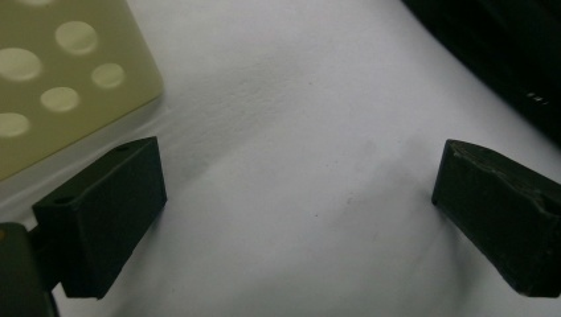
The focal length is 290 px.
Query: Does the camera see the spot at (111,226) from a shorter distance than the spot at (357,70)?
Result: Yes
Query: What is the distance between the camera and the spot at (504,177)? Measure in centimeters. Leave out the unit.
Result: 6.3
Query: Distance of the spot at (275,156) from the lens? Measure in centimeters. Leave out the unit.
Result: 10.3
Query: Where along the depth axis is the spot at (342,243), counting from the camera? Measure in centimeters. Leave out the unit.
Result: 9.1
Query: Estimate the real-world distance between the spot at (342,243) and the spot at (275,156). Measure in centimeters. Leave out the unit.
Result: 3.7
Query: Along the viewing direction, how far away is the spot at (363,185)? Measure in centimeters. Leave out the unit.
Result: 9.9
Query: Tell me the distance from the viewpoint to the spot at (103,152). Measure in centimeters. Leave out the unit.
Result: 10.2
